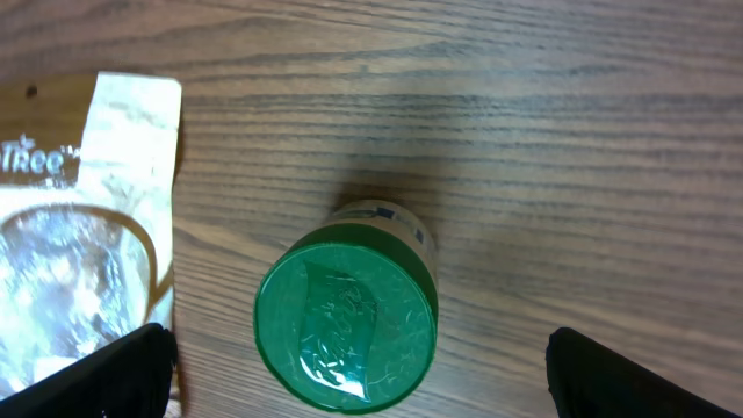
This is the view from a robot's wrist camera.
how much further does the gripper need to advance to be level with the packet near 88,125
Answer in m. Around 0.125 meters.
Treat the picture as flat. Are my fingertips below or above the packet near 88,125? Below.
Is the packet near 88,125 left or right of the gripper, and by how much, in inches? Left: 5.9 inches.
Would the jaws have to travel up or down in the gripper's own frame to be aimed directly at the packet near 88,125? Up.
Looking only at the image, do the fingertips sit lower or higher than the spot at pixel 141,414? Higher.
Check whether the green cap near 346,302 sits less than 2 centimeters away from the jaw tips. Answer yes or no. No.
